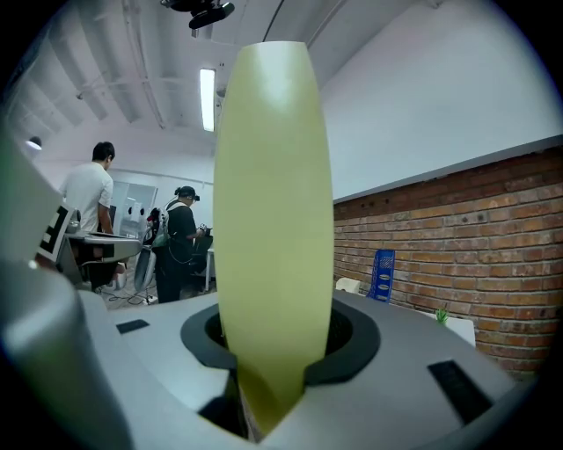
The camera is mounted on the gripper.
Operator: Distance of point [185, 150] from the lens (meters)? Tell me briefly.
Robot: Seen from the camera, point [185, 150] lies at a depth of 2.379 m.
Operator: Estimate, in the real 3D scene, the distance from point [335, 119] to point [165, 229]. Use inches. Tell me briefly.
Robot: The straight-line distance between point [335, 119] and point [165, 229] is 74.8 in.
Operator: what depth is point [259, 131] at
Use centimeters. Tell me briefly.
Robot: The distance from the camera to point [259, 131] is 5.9 cm.
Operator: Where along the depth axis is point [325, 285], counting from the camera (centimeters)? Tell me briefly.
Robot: The distance from the camera to point [325, 285] is 6.1 cm.
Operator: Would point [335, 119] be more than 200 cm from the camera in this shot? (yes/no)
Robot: no
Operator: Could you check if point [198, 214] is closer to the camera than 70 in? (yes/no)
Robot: no
